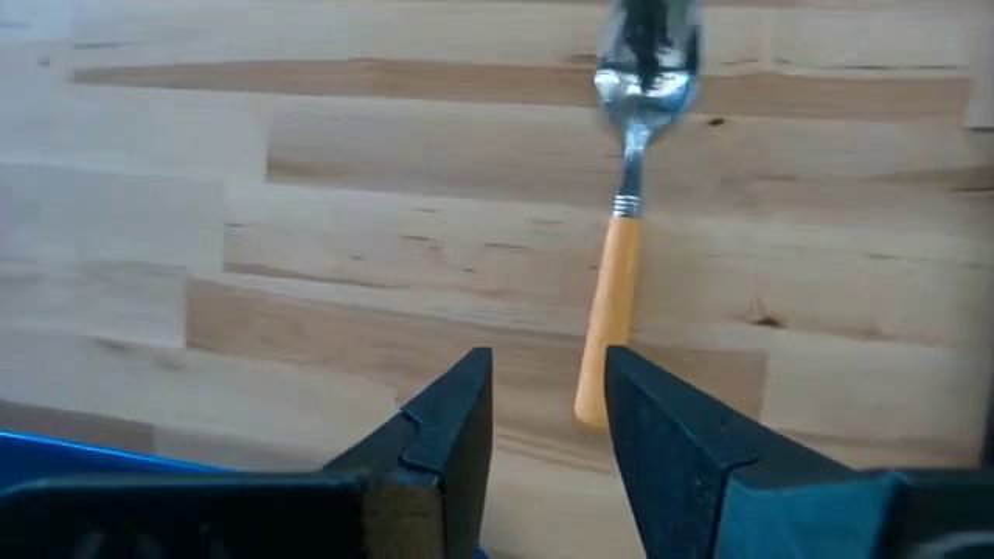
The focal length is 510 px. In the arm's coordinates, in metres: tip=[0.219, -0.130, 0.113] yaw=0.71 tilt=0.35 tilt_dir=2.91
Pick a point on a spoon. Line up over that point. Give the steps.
Spoon: pixel (622, 264)
Going straight down, the gripper lands at: (587, 298)
Error right in the image ≈ 0.015 m
Error up in the image ≈ 0.016 m
Image right, in the arm's axes = (cos(yaw), sin(yaw)) = (cos(0.71), sin(0.71)) = (0.758, 0.652)
Image up, in the arm's axes = (-sin(yaw), cos(yaw)) = (-0.652, 0.758)
Move = error right * image right + error up * image up = 0.015 * (0.758, 0.652) + 0.016 * (-0.652, 0.758) = (0.001, 0.022) m
Target = tip + move = (0.219, -0.130) + (0.001, 0.022) = (0.220, -0.108) m
Length of the move = sqrt(0.001^2 + 0.022^2) = 0.022 m
Lined up before the move (within 0.02 m)? 0.022 >= 0.02, so no
